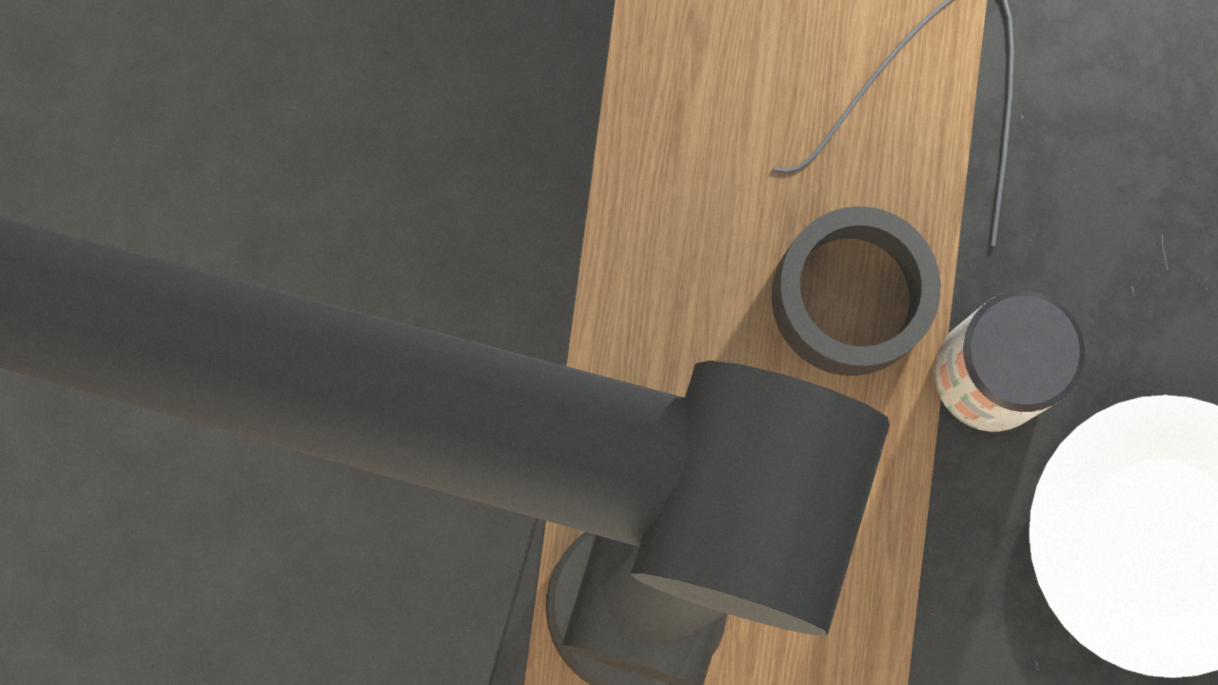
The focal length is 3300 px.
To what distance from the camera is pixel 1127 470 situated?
2.079 metres

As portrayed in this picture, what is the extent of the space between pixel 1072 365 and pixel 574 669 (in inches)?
13.95

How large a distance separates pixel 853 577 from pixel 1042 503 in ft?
0.415

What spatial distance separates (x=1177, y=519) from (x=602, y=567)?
0.415 m

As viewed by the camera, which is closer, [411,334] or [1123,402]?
[411,334]

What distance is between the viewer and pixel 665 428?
134.2 centimetres

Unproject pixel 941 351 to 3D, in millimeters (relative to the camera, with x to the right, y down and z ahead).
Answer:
(208, 6, 2062)

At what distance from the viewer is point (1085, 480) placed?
2071mm

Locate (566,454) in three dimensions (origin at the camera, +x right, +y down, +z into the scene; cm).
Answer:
(-1.7, 4.6, 134.6)

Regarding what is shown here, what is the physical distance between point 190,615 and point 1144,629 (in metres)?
1.042

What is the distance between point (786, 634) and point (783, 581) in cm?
74.5

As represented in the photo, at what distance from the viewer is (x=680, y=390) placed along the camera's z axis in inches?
81.43

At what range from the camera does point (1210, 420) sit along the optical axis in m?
2.073

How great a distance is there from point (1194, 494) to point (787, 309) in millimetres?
289

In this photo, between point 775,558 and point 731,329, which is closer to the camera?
point 775,558

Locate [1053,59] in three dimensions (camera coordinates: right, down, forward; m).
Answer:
(0.286, -0.182, 2.118)

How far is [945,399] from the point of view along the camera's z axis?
6.772 feet

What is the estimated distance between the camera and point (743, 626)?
205.0 cm

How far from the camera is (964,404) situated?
6.660 feet

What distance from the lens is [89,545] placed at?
9.309ft
